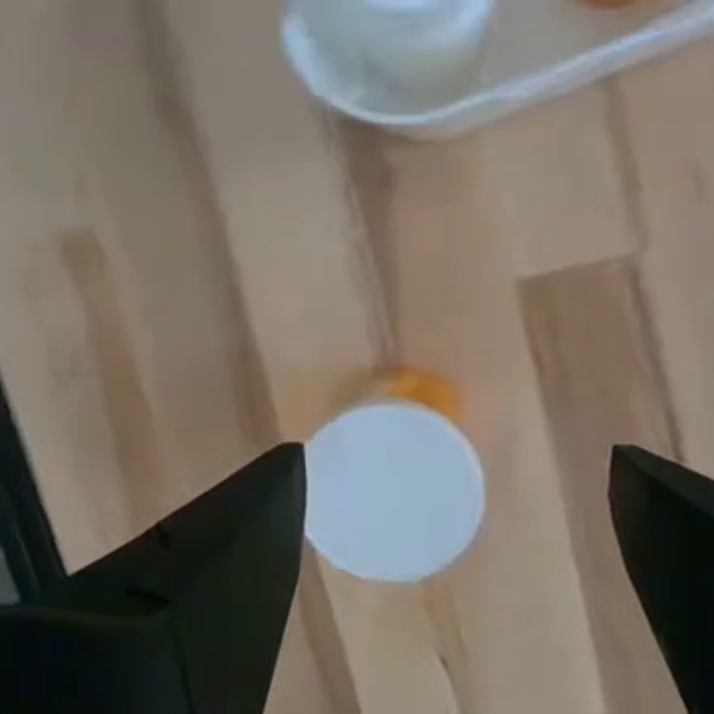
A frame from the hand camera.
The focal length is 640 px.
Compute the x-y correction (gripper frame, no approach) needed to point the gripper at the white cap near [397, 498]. To center the white cap near [397, 498] on the tool axis, the gripper moves 1.2 cm left and 2.6 cm down.
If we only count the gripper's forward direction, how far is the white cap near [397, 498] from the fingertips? 3.1 cm forward.
